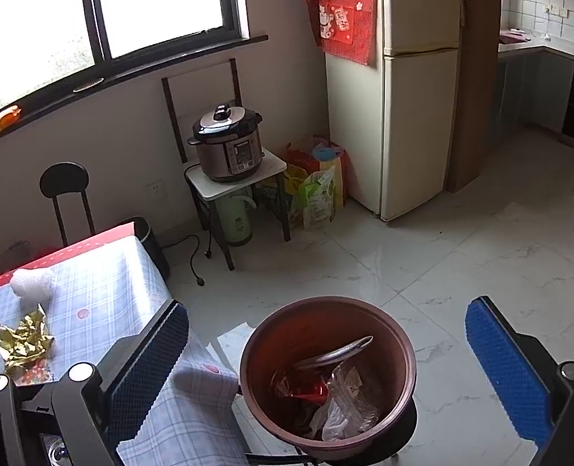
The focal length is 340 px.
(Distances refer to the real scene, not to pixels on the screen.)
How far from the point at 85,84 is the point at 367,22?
1241mm

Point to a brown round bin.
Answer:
[329,369]

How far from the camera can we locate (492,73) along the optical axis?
1.466m

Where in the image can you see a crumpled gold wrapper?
(25,336)

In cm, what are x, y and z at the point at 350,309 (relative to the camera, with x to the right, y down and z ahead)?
(10.2, 12.6, 55.0)

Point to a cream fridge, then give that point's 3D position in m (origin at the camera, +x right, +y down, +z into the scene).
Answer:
(407,71), at (0.485, -0.658, 1.230)

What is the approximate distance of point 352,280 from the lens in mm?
1478

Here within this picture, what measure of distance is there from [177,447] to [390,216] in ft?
5.049

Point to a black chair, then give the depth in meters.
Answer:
(64, 179), 1.035 meters

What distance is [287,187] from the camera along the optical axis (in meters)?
1.679

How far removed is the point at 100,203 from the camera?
1478mm

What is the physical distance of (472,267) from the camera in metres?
1.411

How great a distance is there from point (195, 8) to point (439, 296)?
175.1cm

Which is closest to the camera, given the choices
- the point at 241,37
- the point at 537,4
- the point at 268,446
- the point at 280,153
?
the point at 268,446

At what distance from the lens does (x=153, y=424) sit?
14.56 inches

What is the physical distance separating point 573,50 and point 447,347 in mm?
2686

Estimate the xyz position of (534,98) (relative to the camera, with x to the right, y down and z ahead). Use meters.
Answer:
(2.092, -1.115, 2.201)

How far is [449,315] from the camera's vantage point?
1252 mm

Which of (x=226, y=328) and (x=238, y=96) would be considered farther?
(x=238, y=96)

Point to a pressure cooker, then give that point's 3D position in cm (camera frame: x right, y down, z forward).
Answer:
(228, 144), at (-22.4, -33.3, 126.2)

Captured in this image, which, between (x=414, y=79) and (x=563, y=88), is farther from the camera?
(x=563, y=88)

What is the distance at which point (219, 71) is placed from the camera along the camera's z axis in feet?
4.772

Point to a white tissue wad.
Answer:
[32, 284]
